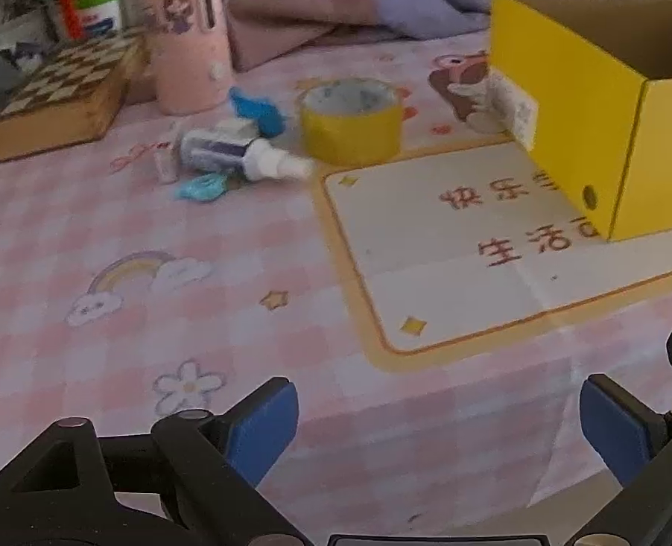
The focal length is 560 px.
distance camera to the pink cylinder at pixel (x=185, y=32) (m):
0.491
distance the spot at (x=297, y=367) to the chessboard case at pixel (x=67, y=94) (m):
0.417
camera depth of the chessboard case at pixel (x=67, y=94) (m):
0.515
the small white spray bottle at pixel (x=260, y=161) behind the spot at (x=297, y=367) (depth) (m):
0.122
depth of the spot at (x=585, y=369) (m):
0.280
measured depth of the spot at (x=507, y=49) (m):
0.419
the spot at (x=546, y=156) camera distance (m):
0.396
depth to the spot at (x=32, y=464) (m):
0.081
